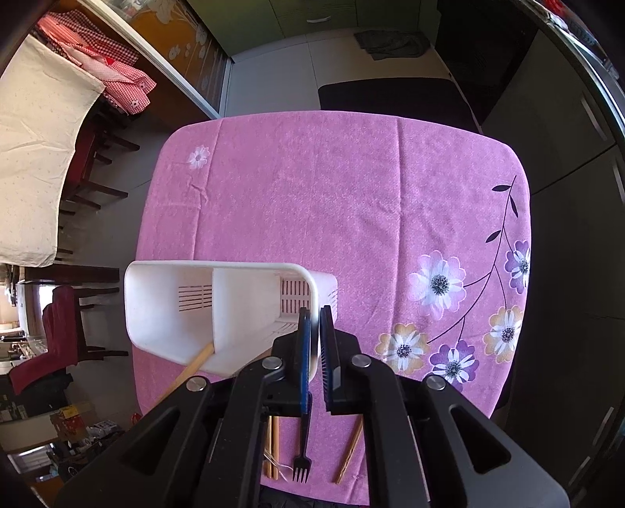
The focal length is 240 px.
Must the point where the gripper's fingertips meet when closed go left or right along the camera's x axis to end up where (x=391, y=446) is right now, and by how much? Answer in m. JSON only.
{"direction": "right", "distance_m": 0.019}

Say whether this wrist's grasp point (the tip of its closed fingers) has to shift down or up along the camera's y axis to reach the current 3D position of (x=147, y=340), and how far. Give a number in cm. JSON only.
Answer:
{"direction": "down", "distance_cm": 2.8}

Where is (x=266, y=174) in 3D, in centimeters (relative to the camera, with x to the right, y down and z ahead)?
(-5.6, -10.7, 29.4)

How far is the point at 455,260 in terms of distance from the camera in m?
0.239

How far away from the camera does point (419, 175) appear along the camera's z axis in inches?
9.98

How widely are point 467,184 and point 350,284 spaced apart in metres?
0.191

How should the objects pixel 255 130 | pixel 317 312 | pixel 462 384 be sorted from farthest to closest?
pixel 255 130
pixel 462 384
pixel 317 312

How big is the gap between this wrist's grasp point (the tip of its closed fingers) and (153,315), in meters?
0.133

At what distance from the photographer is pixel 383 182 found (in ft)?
0.861

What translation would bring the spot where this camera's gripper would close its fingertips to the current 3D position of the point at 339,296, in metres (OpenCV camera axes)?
(0.031, 0.006, 0.135)

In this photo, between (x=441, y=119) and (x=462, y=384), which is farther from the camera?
(x=441, y=119)

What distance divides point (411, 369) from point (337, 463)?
180 millimetres

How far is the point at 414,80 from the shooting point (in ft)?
3.087

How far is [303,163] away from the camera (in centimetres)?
28.5

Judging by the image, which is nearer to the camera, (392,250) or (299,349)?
(299,349)

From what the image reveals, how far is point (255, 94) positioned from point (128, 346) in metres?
1.828

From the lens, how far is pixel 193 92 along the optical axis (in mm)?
845

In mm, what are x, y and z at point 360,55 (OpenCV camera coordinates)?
(297, -1203, 1033)

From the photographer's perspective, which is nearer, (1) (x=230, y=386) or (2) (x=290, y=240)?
(1) (x=230, y=386)

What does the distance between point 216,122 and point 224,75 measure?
1.346 m

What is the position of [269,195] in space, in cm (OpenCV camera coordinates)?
(-5.1, -7.8, 29.1)

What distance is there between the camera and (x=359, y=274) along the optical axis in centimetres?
26.1

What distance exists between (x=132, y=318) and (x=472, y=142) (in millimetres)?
414

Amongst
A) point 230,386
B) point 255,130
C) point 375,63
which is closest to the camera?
point 230,386

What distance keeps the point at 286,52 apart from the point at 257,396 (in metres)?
1.739

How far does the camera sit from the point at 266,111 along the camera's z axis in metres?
1.113

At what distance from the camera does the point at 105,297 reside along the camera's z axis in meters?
1.313
